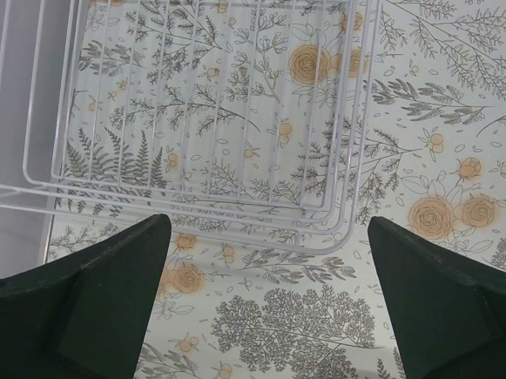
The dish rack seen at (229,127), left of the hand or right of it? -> Left
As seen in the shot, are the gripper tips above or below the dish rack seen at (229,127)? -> Below
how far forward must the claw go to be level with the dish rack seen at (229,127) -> 17.6 cm
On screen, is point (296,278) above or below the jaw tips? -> Below
